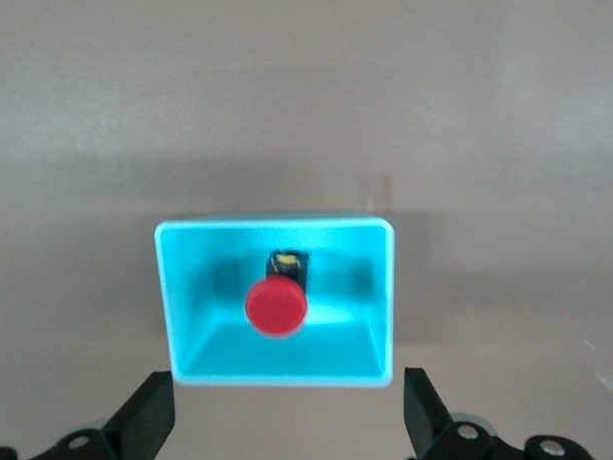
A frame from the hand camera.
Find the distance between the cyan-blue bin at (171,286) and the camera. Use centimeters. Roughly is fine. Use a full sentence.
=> From the viewpoint of this photo, the cyan-blue bin at (171,286) is 25 centimeters away.
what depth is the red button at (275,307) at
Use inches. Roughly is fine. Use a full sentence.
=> From where the picture was taken, the red button at (275,307) is about 9 inches away.
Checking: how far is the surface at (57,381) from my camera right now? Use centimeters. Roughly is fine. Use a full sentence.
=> From where the picture was taken, the surface at (57,381) is about 35 centimeters away.
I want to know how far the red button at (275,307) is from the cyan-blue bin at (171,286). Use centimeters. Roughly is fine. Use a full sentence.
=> Between the red button at (275,307) and the cyan-blue bin at (171,286), the distance is 7 centimeters.
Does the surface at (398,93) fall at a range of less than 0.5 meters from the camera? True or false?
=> True.
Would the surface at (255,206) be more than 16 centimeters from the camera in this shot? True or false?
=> True.
